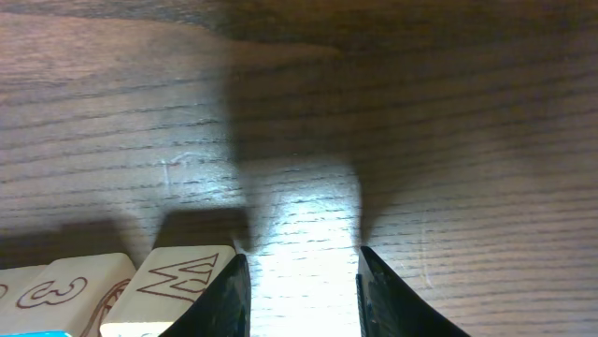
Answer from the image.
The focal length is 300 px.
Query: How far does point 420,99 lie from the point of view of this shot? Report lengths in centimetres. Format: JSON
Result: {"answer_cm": 8.1}
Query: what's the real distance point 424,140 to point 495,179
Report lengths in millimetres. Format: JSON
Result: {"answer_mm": 26}
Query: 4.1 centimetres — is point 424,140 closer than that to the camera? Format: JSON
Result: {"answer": false}
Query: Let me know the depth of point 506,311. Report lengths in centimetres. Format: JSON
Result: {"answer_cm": 11.2}
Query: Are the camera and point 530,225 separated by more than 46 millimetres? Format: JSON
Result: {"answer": true}
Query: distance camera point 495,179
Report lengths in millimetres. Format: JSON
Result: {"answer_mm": 90}
